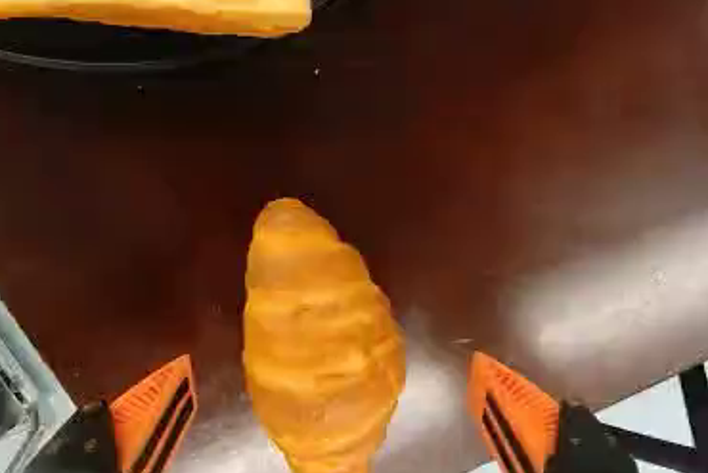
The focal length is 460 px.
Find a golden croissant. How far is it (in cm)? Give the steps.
Pixel: (324, 341)
Opposite edges: (243, 353), (402, 353)
Apparent span = 402 - 243 = 159 px
Real span ≈ 6.3 cm
Depth = focal length · real span / apparent span = 460 · 6.3 / 159 = 18.2 cm
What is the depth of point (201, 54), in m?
0.150
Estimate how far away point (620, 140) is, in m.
0.213
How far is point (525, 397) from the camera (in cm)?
15.5
